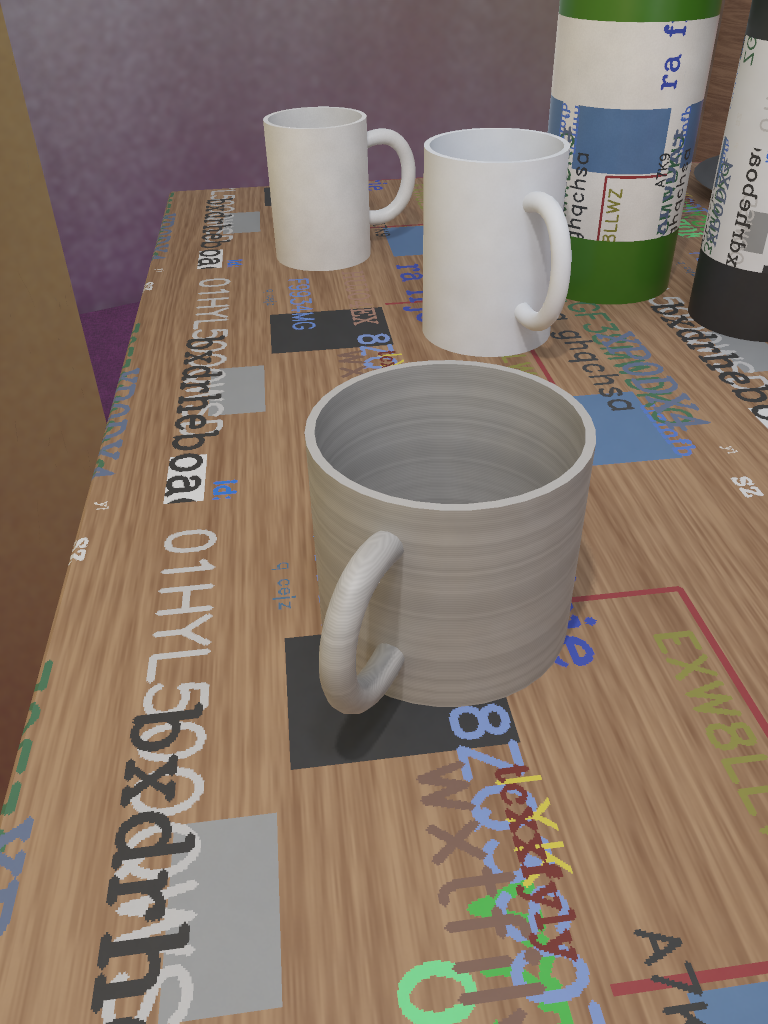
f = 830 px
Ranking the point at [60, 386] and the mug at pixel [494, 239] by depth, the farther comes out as the point at [60, 386].
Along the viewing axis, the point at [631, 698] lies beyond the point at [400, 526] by 4 centimetres.
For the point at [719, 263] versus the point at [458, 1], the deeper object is the point at [458, 1].
